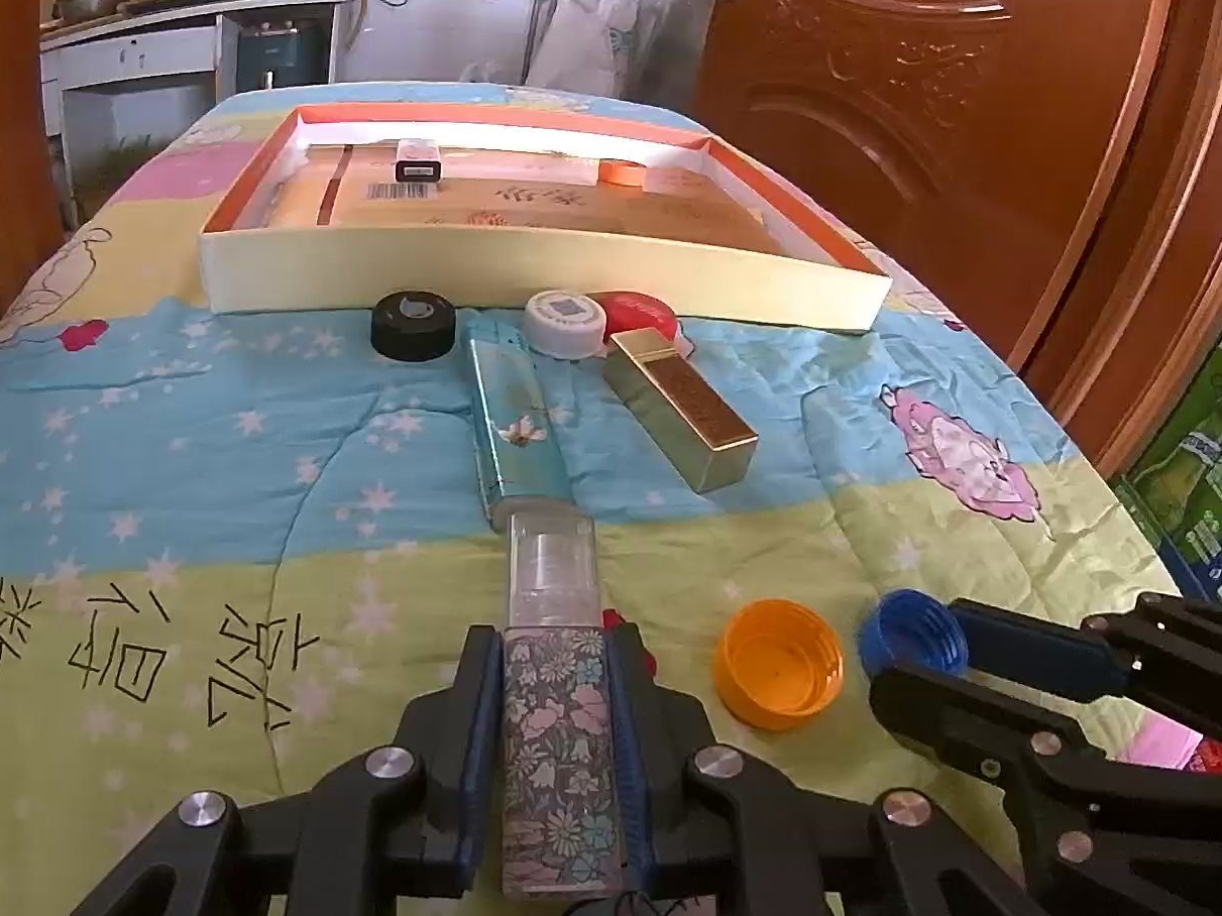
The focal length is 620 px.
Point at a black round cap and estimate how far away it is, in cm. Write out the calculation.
Position in the image: (413, 326)
Edge pixels: (371, 325), (455, 325)
Size in the image = 455 - 371 = 84 px
Actual size ≈ 2.8 cm
Depth = focal length × actual size / size in the image = 620 × 2.8 / 84 = 20.7 cm
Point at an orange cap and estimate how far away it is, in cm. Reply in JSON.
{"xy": [777, 659], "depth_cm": 13.5}
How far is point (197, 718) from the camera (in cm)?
10.5
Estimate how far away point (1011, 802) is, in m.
0.087
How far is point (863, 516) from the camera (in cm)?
18.2
